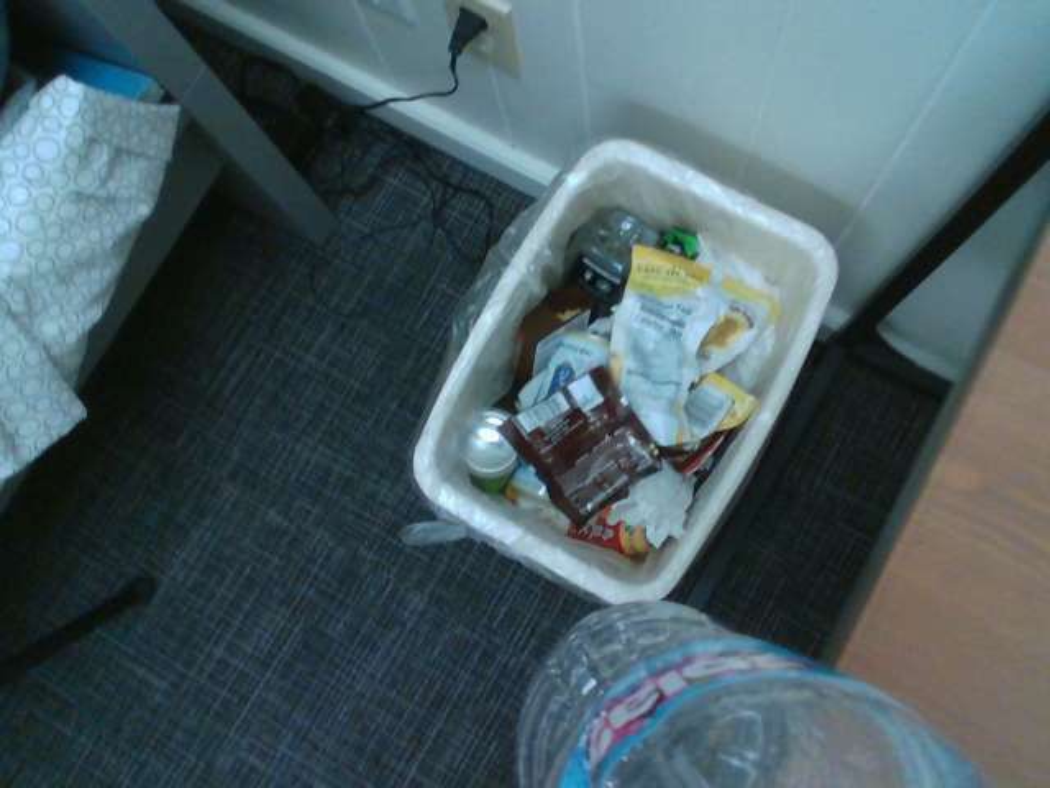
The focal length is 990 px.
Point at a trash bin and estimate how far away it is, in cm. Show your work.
Pixel: (661, 189)
Opposite edges: (525, 563), (715, 183)
Size in pixels = sqrt((715 - 525)^2 + (563 - 183)^2) = 425 px
Actual size ≈ 31.2 cm
Depth = focal length * actual size / size in pixels = 990 * 31.2 / 425 = 72.7 cm
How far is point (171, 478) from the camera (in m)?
1.118
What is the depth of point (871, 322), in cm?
86.8
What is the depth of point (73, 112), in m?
0.674
